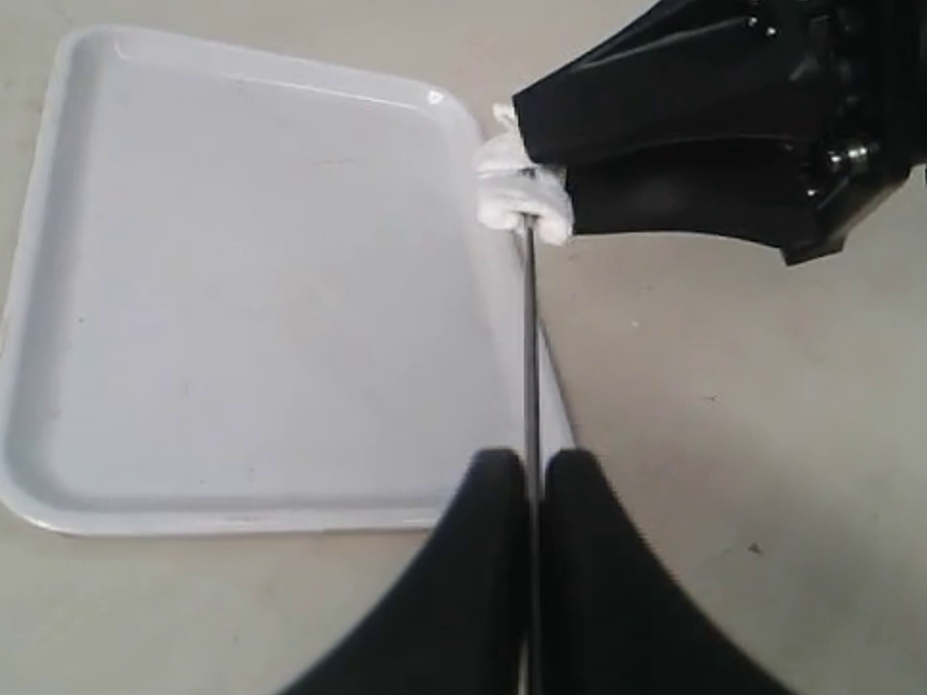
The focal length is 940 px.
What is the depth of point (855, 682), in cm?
34.2
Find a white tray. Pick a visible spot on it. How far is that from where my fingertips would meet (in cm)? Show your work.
Where the fingertips would meet: pixel (540, 516), depth ~ 12.0 cm
White tray: pixel (263, 321), depth ~ 35.5 cm
Forward = object depth - fingertip depth = 35.5 - 12.0 = 23.5 cm
Right of the fingertips ~ -10.0 cm
Down from the fingertips ~ -1.0 cm
Distance = sqrt(forward**2 + right**2 + down**2) = sqrt(23.5**2 + (-10.0)**2 + (-1.0)**2) = 25.6 cm
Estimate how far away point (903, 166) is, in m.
0.227
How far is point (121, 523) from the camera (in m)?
0.276
